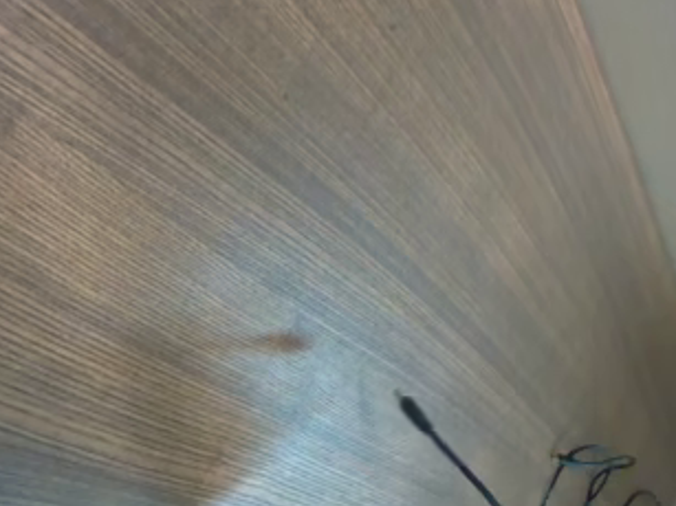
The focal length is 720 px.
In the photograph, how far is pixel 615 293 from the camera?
2.146 feet

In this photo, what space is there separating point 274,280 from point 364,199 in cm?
6.9

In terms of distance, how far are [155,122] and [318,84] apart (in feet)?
0.284

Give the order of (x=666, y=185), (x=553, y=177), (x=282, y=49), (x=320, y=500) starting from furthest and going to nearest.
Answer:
(x=666, y=185) → (x=553, y=177) → (x=320, y=500) → (x=282, y=49)

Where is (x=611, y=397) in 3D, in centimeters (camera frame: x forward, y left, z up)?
(71.8, -27.9, -14.8)

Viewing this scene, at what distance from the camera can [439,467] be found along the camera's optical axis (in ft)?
1.607

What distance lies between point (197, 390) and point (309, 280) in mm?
78

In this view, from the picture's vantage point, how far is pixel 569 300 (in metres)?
0.584

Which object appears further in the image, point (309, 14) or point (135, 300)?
point (309, 14)

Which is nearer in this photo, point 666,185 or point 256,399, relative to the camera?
point 256,399

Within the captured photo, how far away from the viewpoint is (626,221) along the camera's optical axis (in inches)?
25.01

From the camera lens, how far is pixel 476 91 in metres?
0.421

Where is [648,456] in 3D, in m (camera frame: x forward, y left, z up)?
(0.872, -0.388, -0.255)

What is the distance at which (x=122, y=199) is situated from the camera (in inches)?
10.60

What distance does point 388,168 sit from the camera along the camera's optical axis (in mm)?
378

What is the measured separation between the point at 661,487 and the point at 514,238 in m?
0.658

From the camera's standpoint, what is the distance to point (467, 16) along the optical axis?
40.0 cm

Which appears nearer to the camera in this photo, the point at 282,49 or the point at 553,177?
the point at 282,49

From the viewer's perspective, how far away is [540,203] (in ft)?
1.673

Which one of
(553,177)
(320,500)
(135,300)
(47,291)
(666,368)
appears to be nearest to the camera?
(47,291)

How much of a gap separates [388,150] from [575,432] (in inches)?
16.54

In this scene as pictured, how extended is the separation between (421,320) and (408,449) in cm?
9.0

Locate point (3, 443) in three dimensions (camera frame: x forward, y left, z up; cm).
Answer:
(25.4, 12.1, -6.9)
